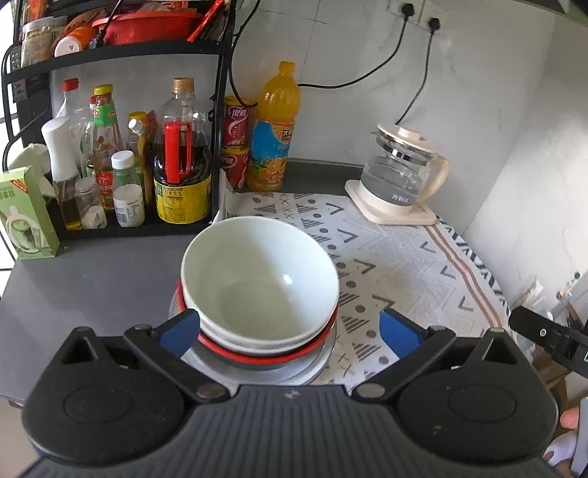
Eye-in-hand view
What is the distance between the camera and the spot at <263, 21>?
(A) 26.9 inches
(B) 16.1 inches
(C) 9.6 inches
B
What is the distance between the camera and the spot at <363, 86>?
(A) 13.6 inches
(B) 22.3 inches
B
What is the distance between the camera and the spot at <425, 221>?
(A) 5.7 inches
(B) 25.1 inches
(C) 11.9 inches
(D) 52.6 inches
B
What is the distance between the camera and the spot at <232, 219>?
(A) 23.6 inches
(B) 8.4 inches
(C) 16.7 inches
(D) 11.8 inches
D
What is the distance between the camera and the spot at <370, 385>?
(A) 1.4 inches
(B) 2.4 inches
B
